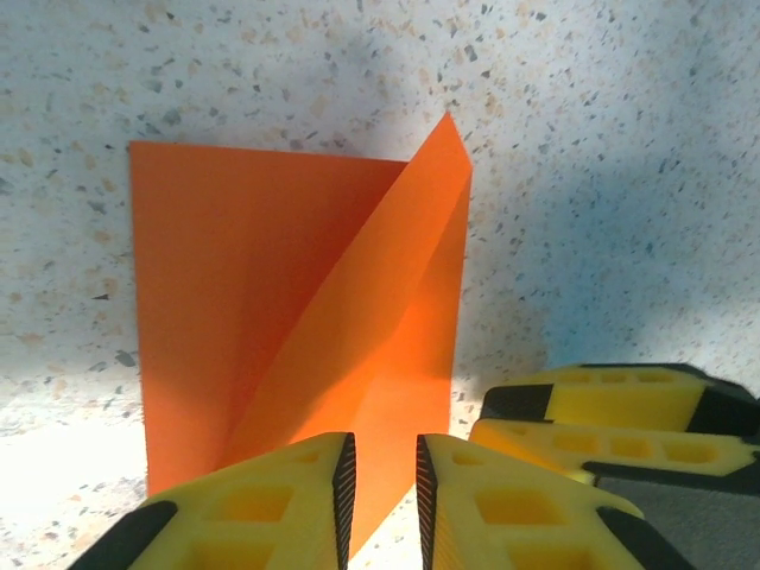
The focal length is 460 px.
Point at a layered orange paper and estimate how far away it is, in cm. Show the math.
Location: (299, 276)
Opposite edges: (140, 345), (454, 330)
Size in the image = √((454 - 140)² + (345 - 330)²) = 314 px
Real size ≈ 9.2 cm
Depth = focal length × real size / size in the image = 460 × 9.2 / 314 = 13.5 cm
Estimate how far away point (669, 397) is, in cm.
13.6
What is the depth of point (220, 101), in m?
0.108
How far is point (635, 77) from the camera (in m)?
0.163
